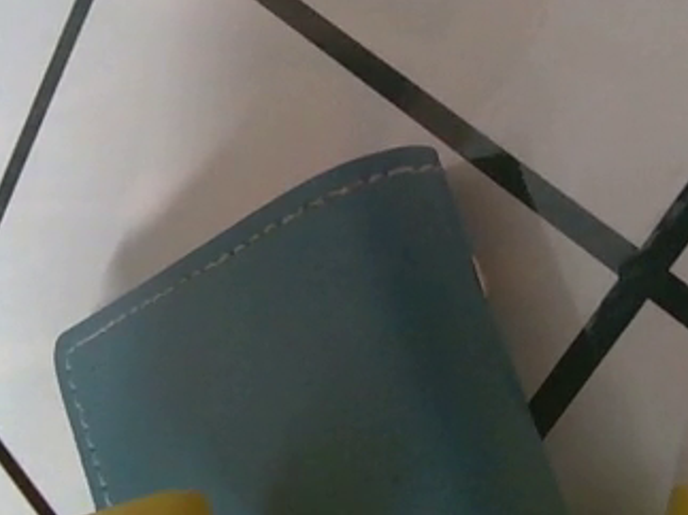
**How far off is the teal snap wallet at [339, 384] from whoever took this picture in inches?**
3.8

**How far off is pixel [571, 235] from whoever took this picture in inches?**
3.8

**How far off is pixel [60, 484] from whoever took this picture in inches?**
6.0

